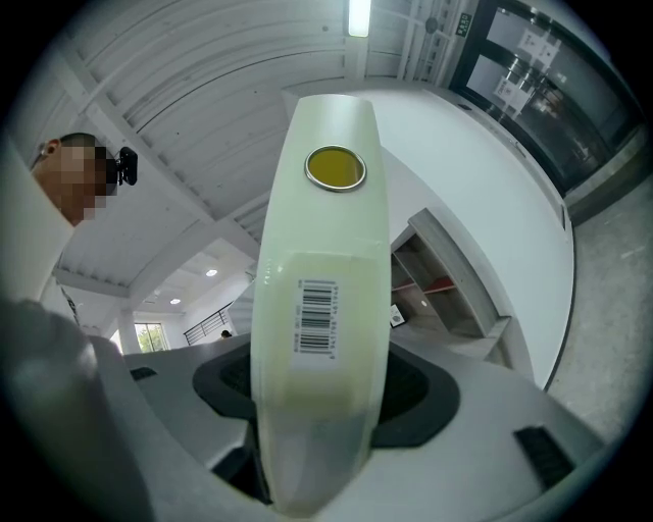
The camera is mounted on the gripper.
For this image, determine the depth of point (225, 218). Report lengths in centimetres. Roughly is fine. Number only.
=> 167
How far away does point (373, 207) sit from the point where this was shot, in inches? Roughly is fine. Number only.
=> 3
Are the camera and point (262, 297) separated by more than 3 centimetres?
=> yes
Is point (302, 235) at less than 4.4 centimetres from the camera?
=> no
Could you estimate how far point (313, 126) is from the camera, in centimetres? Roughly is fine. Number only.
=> 9
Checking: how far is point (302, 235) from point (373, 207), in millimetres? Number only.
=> 41
